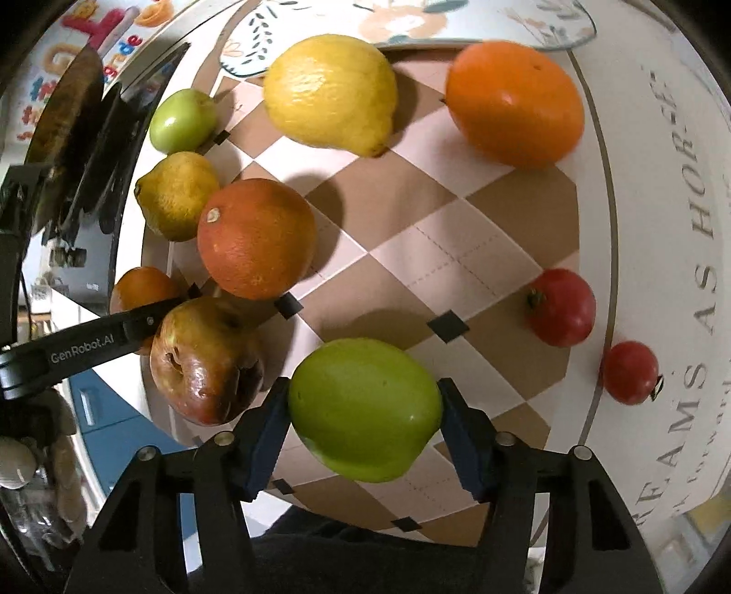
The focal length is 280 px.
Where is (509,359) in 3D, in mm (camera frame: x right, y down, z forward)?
(64, 21, 111)

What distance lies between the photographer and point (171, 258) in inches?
7.02

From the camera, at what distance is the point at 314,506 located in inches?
5.76

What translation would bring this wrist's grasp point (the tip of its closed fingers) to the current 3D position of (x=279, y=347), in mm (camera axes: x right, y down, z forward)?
(-46, -17, 18)

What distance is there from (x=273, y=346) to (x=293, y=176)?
0.311ft

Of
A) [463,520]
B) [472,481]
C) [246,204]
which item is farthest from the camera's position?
[463,520]

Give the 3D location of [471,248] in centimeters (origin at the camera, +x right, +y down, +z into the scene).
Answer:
(4.7, -2.7, 11.5)

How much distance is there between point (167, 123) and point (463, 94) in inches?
7.27

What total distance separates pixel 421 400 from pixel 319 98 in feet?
0.380

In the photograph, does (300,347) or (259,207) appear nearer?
(259,207)

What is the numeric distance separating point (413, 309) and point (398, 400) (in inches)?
1.99

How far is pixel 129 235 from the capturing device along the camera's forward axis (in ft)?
0.680

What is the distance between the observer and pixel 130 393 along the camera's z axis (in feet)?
0.713

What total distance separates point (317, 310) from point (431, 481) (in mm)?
107

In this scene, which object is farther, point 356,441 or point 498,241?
point 498,241

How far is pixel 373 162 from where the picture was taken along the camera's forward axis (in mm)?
127

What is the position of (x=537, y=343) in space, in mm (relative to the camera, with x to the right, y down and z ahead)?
(76, 15, 107)

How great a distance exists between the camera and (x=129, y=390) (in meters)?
0.218

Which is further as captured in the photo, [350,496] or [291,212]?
[350,496]

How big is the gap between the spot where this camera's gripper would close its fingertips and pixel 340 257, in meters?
0.063

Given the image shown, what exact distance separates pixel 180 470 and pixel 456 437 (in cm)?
8.8

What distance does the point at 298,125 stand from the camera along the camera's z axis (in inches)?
3.78

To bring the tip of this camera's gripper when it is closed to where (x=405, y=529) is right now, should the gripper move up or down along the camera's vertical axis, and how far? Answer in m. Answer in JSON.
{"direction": "down", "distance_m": 0.093}

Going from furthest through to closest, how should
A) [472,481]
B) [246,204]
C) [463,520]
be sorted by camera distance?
1. [463,520]
2. [246,204]
3. [472,481]

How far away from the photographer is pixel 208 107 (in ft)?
0.452

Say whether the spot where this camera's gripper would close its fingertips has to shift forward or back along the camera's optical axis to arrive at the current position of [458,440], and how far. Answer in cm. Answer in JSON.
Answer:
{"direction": "back", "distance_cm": 4.8}

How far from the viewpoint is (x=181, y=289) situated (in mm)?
174
